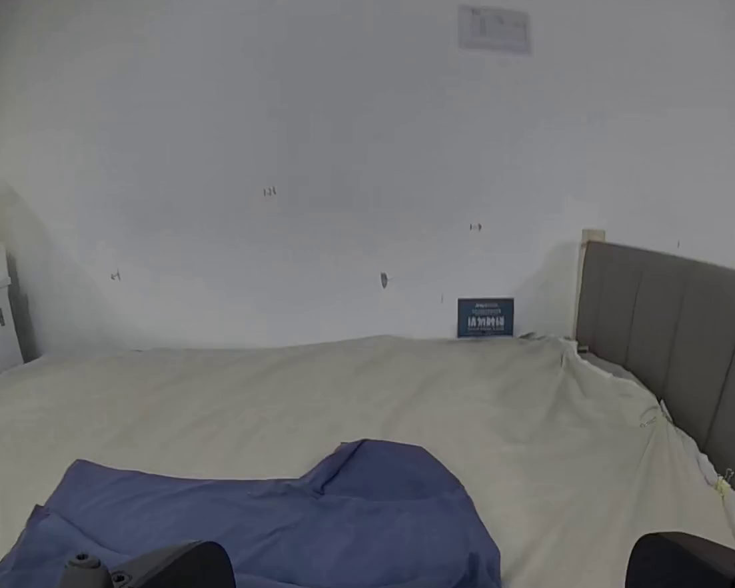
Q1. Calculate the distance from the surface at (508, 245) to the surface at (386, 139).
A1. About 47.5 cm

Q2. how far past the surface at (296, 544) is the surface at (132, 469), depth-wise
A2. About 14.6 cm

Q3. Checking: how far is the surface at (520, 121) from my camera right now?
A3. About 100.0 cm

